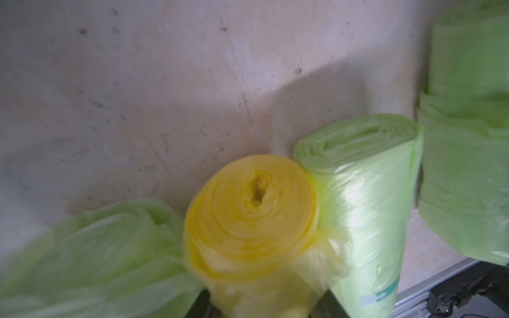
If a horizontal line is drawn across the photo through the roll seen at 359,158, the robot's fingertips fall below it.
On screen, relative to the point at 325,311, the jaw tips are higher.
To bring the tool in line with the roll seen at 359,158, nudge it right.
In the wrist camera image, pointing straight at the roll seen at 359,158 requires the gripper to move up.
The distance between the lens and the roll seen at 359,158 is 0.07 metres.
